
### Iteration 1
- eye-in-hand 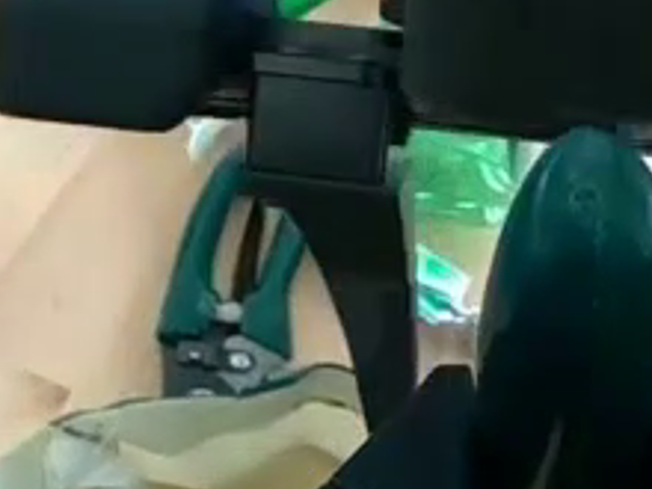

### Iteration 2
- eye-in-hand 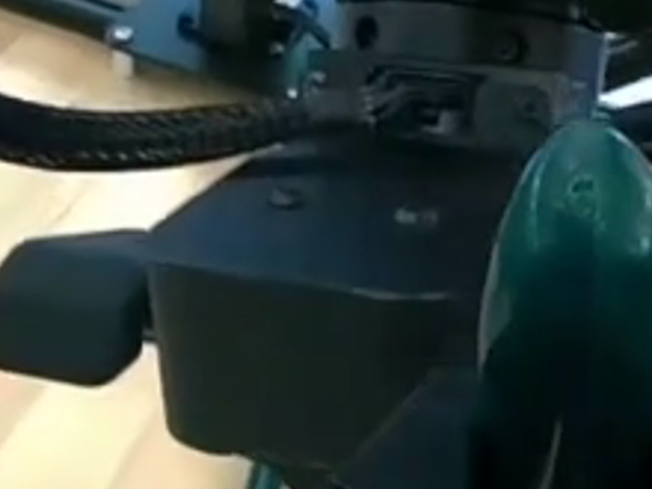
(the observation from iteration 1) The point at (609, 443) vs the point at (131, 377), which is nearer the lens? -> The point at (609, 443)
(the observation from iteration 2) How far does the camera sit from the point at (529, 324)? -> 3.2 in
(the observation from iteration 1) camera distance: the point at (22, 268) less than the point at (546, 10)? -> No
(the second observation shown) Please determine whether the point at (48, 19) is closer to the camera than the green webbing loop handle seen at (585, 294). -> No
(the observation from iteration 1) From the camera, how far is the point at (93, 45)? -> 6.2 in
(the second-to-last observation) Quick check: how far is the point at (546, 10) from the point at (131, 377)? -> 11.3 in
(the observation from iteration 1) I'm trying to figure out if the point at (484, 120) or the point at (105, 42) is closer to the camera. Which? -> The point at (484, 120)
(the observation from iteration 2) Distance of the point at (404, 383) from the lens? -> 5.2 in
